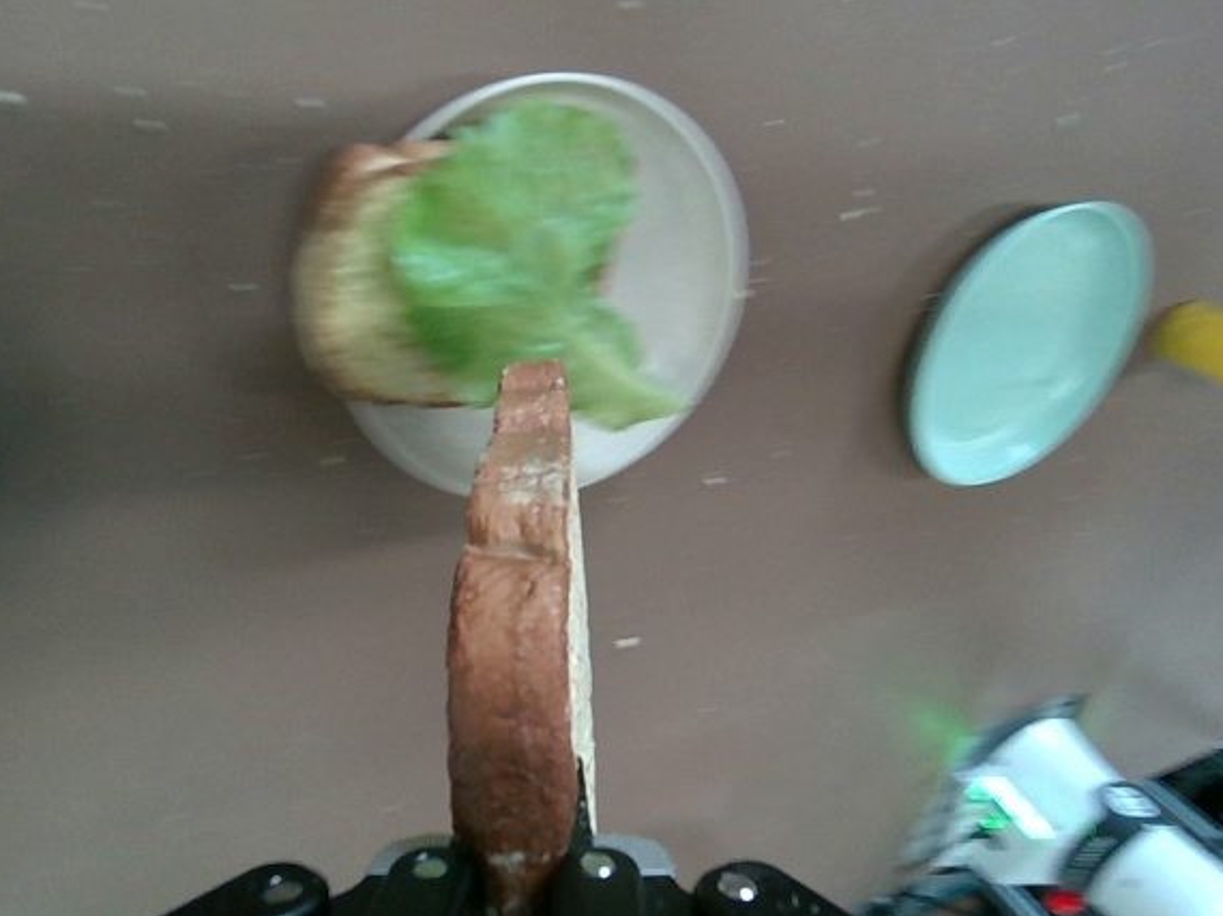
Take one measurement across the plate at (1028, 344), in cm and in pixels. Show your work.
Physical span ≈ 20.3 cm
Edge pixels: (936, 477), (1118, 204)
Span in the image = √((1118 − 936)² + (477 − 204)²) = 328 px
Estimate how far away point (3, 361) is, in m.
0.316
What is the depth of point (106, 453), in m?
0.350
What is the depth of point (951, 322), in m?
0.521
